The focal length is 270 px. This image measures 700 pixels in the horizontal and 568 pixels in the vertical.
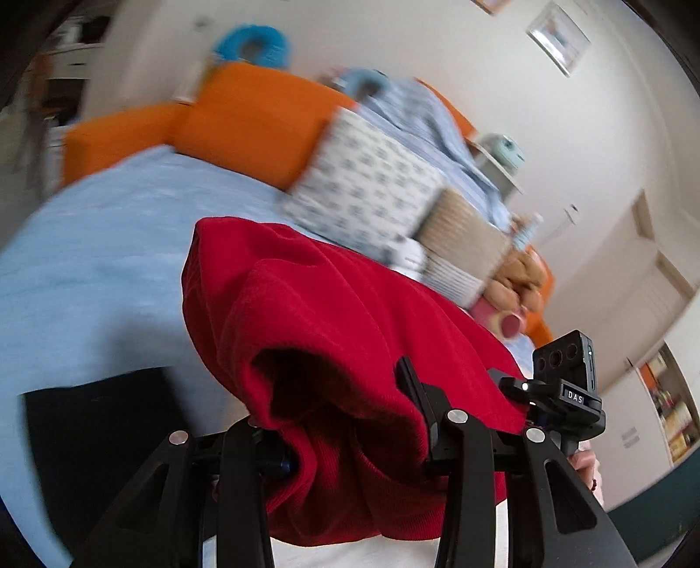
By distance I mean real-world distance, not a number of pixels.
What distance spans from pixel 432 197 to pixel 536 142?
33.69 inches

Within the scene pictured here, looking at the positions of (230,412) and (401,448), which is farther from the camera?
(230,412)

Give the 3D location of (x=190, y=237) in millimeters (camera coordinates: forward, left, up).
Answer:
(505, 357, 141)

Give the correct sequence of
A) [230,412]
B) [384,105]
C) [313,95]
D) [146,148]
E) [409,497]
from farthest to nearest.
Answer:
[384,105], [313,95], [146,148], [230,412], [409,497]

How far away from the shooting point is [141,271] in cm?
38.1

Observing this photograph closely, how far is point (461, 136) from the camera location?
0.936 meters

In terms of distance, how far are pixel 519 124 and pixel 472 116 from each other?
270mm

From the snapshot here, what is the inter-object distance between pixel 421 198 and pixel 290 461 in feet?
2.797

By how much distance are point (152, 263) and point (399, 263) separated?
67.6cm

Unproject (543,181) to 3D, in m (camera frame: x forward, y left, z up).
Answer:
(1.084, -1.050, 0.659)

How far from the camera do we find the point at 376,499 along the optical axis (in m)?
0.076

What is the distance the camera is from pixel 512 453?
0.066 m

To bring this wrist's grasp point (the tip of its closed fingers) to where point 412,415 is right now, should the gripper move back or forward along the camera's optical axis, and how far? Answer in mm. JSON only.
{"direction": "back", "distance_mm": 56}

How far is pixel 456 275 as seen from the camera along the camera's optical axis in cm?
90.2

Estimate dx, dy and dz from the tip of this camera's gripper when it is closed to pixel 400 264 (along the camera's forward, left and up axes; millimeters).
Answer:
(693, -153, 150)

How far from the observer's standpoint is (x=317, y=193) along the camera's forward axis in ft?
2.432

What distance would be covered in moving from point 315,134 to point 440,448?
906 millimetres

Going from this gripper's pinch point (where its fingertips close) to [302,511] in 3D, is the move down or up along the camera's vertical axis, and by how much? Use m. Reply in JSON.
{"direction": "down", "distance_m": 0.048}

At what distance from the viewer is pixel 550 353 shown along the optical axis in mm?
237

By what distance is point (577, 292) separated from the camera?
157.9 cm

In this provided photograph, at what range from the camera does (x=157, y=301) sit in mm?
373

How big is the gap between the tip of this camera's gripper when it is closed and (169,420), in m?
0.295

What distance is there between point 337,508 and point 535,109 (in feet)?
5.251

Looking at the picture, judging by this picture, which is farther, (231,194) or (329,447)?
(231,194)

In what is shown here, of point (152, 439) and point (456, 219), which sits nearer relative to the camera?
point (152, 439)

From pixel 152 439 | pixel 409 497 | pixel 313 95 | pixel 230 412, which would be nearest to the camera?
pixel 409 497

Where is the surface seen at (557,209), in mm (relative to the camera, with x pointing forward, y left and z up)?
(1174, -1222, 547)
